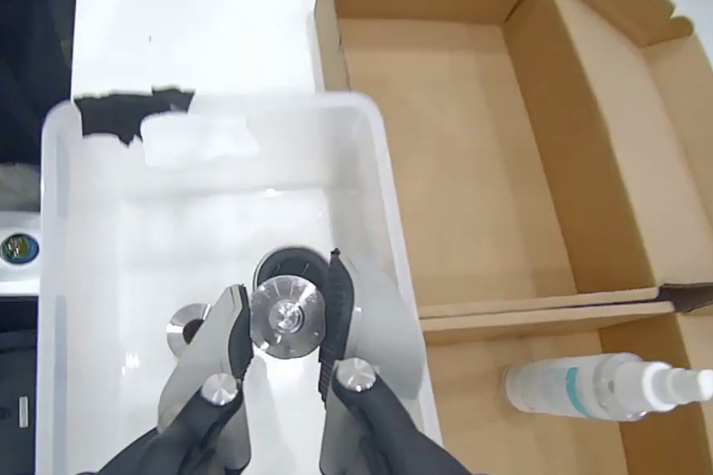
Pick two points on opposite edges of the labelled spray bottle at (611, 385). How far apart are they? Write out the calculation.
Actual span ≈ 3.9 cm
Edge pixels: (611, 353), (611, 420)
Apparent span = 420 - 353 = 67 px
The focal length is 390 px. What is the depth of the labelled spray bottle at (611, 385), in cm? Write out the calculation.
Distance = focal length × actual span / apparent span = 390 × 3.9 / 67 = 22.7 cm
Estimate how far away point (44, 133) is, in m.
0.211
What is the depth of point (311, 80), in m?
0.356
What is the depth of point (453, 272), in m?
0.321
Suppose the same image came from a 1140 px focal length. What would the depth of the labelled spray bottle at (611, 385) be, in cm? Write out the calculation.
Distance = focal length × actual span / apparent span = 1140 × 3.9 / 67 = 66.4 cm
